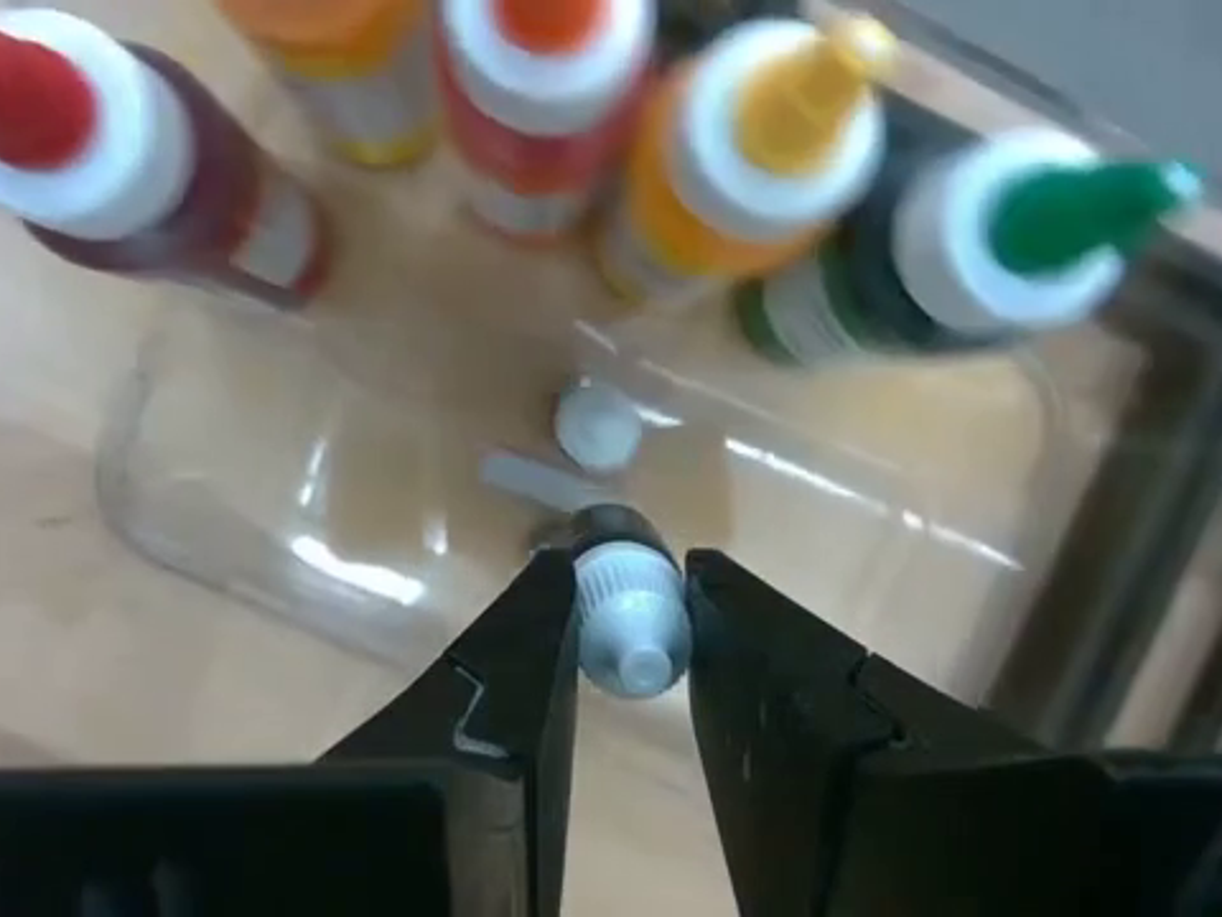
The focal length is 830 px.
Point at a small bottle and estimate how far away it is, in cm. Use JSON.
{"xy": [546, 59], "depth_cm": 10.8}
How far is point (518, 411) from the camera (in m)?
0.212
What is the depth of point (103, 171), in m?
0.107
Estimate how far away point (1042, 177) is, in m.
0.108
